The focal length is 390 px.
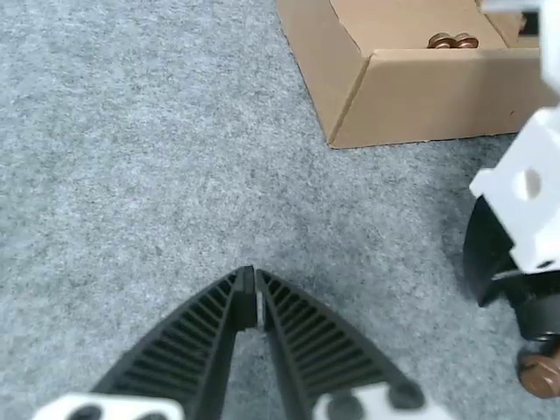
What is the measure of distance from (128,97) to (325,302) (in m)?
0.156

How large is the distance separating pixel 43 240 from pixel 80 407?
0.130 meters

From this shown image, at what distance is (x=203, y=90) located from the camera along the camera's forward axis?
238 millimetres

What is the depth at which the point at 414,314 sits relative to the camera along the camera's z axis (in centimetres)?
19.5

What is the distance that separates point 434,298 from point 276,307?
12.1 cm

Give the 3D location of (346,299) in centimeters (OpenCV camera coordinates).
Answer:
(3.3, 4.3, 19.2)

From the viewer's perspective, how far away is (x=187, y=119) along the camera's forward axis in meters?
0.226

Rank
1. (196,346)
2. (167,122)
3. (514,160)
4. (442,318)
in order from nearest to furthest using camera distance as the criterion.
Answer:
(196,346) → (514,160) → (442,318) → (167,122)

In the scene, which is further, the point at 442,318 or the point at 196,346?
the point at 442,318

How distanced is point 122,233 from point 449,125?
196mm

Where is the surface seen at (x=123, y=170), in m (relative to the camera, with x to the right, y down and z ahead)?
(-0.079, -0.020, 0.202)

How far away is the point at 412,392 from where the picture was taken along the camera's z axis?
0.252 ft

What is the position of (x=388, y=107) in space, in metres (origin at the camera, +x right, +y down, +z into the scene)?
(0.059, -0.055, 0.211)

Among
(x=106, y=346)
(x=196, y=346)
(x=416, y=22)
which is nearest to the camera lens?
(x=196, y=346)

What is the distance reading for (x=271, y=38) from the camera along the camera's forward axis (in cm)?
27.4

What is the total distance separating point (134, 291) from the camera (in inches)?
6.87

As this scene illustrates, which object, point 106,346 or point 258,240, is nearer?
point 106,346

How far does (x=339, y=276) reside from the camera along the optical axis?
0.197 meters

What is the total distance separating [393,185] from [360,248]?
49 millimetres

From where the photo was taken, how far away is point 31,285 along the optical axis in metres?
0.168

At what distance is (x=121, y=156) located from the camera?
0.205m

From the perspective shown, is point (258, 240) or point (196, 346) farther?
point (258, 240)

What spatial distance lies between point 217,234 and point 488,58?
0.159 meters
